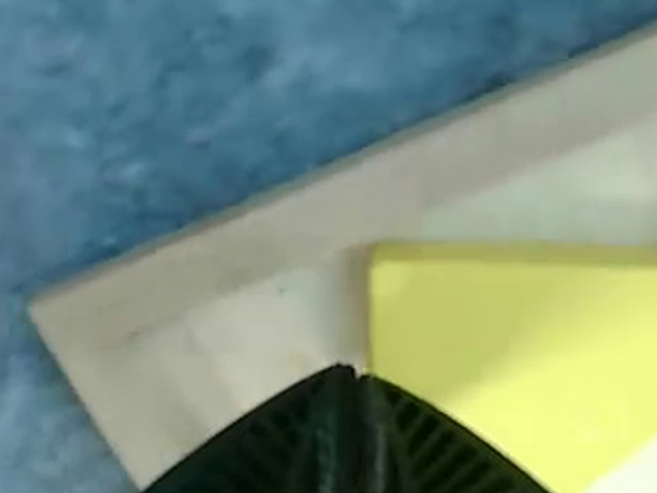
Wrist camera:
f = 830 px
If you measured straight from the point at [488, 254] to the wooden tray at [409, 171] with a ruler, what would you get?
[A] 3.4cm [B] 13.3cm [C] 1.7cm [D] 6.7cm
[C] 1.7cm
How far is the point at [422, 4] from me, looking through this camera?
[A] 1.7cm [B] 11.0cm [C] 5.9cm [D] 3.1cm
[B] 11.0cm
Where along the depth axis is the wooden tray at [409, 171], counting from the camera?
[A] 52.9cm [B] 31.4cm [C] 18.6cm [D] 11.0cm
[D] 11.0cm
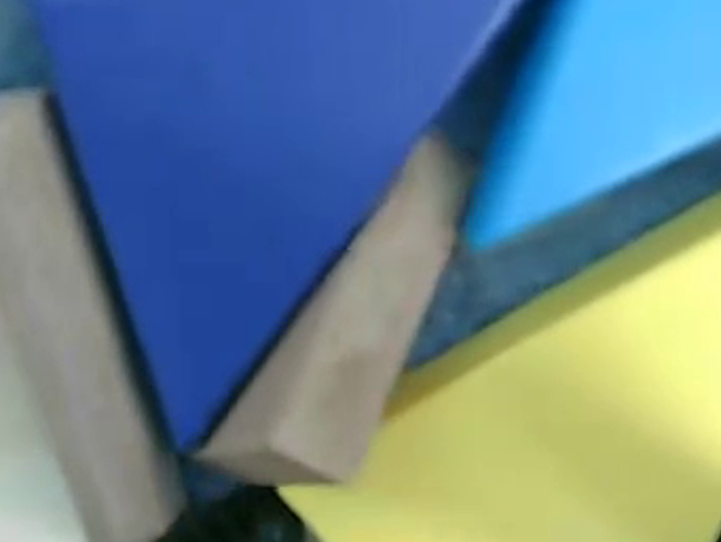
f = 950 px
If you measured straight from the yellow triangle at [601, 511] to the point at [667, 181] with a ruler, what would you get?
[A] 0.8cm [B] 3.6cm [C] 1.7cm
[B] 3.6cm
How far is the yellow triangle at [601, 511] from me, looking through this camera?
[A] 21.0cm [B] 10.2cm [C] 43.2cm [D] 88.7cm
[B] 10.2cm
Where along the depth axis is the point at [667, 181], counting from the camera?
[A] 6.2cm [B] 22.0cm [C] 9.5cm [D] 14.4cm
[C] 9.5cm
